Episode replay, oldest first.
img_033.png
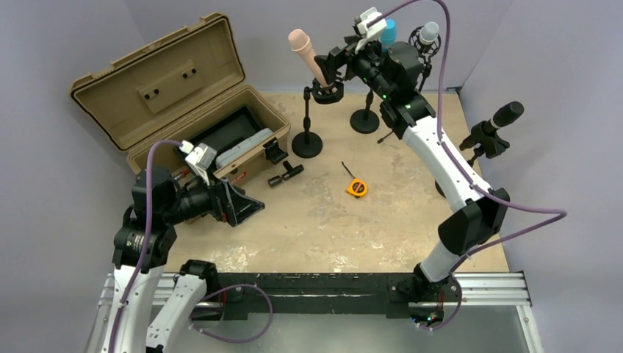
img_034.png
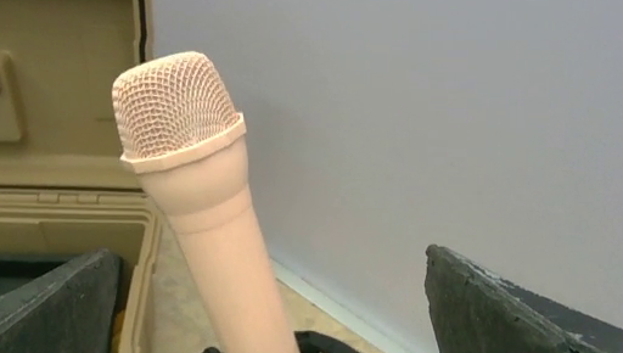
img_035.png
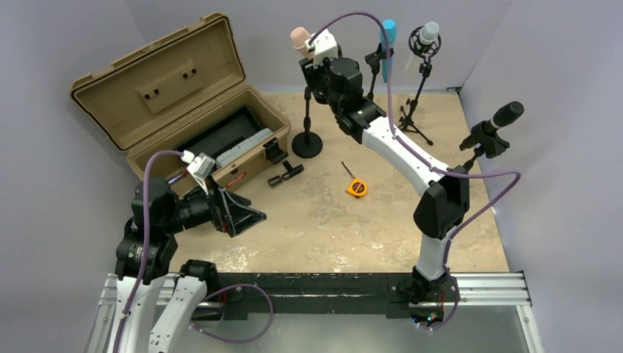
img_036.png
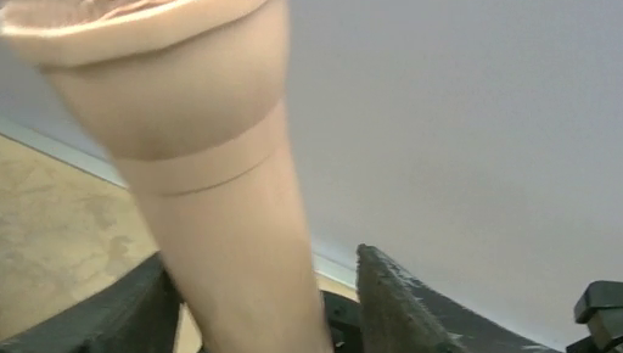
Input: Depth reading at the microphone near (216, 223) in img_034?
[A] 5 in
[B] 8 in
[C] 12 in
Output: [B] 8 in
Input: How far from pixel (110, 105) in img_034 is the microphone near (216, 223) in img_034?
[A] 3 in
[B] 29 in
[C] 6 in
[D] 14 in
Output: [D] 14 in
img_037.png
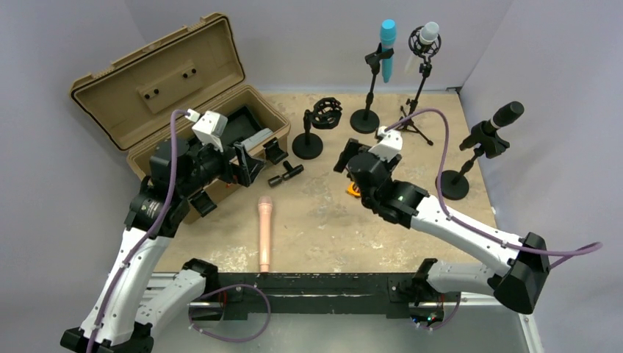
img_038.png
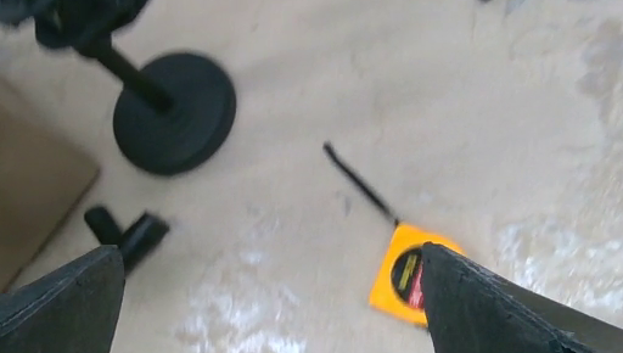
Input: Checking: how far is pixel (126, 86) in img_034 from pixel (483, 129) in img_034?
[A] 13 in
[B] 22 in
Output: [A] 13 in
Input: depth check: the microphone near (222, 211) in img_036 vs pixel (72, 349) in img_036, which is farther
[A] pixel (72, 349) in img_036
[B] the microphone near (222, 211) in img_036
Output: [B] the microphone near (222, 211) in img_036
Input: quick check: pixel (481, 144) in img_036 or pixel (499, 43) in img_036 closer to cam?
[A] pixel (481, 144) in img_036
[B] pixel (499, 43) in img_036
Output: [B] pixel (499, 43) in img_036
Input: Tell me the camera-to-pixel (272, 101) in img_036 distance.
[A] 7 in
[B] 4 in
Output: [B] 4 in
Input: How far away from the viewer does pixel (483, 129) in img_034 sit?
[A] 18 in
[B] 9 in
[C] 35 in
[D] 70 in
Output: [A] 18 in
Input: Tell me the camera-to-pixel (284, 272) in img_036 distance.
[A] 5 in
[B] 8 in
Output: [A] 5 in
